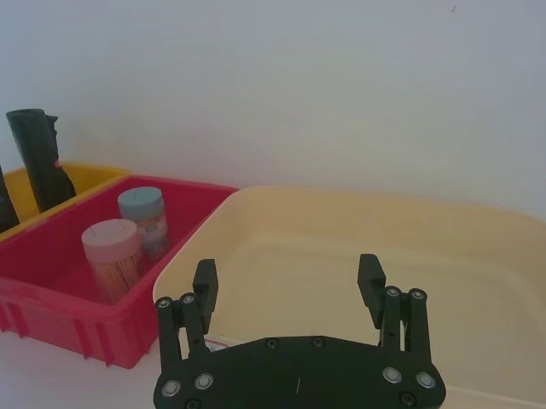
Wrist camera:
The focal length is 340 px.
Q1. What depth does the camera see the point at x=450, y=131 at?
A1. 37.9 cm.

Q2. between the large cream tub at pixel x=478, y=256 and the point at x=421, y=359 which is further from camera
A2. The large cream tub at pixel x=478, y=256 is more distant.

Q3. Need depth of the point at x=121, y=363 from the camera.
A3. It's about 27.5 cm away.

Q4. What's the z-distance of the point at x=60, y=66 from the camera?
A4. Roughly 49.0 cm from the viewpoint.

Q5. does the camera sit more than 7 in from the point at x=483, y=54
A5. yes

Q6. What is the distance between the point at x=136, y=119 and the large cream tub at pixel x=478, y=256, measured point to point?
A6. They're about 48.9 cm apart.

